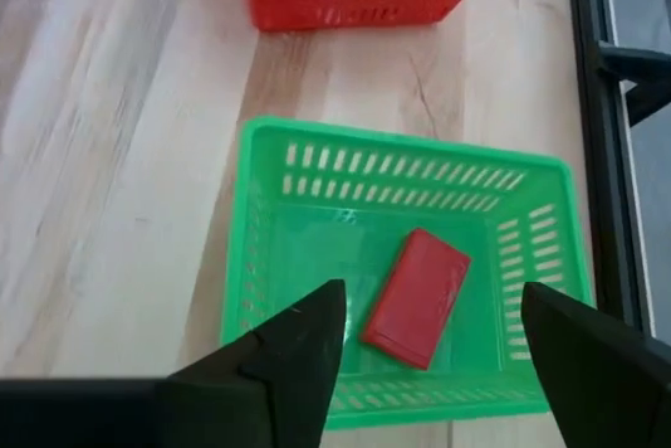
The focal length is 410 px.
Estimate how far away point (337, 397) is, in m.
0.163
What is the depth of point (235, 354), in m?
0.066
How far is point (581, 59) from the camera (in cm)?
31.4
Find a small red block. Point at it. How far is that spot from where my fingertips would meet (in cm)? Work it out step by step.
Where the fingertips would meet: at (436, 297), depth ≈ 10.9 cm
Small red block: at (422, 288), depth ≈ 20.3 cm
Ahead = object depth − fingertip depth = 20.3 − 10.9 = 9.4 cm
Right of the fingertips ≈ 0.2 cm
Down from the fingertips ≈ 1.1 cm
Total distance = √(ahead² + right² + down²) = √(9.4² + 0.2² + 1.1²) = 9.5 cm
